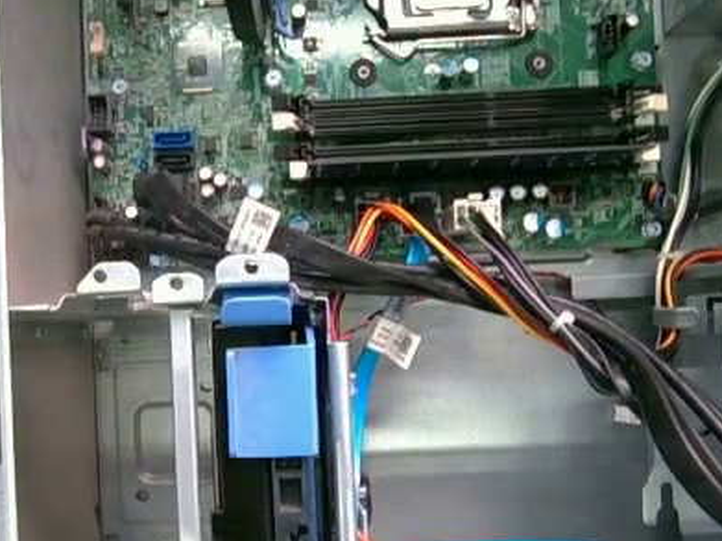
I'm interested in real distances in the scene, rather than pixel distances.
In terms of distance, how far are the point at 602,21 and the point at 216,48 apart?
0.164 meters

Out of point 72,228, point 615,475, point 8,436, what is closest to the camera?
point 8,436

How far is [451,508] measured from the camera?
32.9 centimetres

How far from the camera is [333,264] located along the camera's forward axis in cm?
24.8

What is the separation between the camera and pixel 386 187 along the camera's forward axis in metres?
0.314

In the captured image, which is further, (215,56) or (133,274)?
(215,56)

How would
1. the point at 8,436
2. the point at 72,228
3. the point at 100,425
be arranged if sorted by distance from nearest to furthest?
the point at 8,436
the point at 72,228
the point at 100,425

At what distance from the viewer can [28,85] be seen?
240 millimetres

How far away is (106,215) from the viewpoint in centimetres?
27.7

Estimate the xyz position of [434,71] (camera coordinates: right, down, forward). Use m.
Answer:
(0.031, -0.085, 0.325)

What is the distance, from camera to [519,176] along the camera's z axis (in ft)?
1.056

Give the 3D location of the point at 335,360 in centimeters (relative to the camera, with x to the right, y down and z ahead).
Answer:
(-0.7, 2.3, 18.3)

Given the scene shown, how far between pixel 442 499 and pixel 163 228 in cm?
17.2

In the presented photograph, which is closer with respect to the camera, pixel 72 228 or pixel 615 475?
pixel 72 228

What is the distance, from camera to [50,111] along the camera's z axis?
0.264 metres

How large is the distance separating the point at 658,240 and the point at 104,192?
0.238m

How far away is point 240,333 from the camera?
0.173 meters

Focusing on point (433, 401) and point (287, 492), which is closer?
point (287, 492)

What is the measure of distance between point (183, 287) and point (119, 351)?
0.543 feet

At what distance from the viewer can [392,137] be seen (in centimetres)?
31.7

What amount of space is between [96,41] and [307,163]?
110 mm

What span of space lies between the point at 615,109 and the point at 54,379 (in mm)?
252

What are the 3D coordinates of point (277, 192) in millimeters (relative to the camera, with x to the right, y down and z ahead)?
(-36, -33, 314)
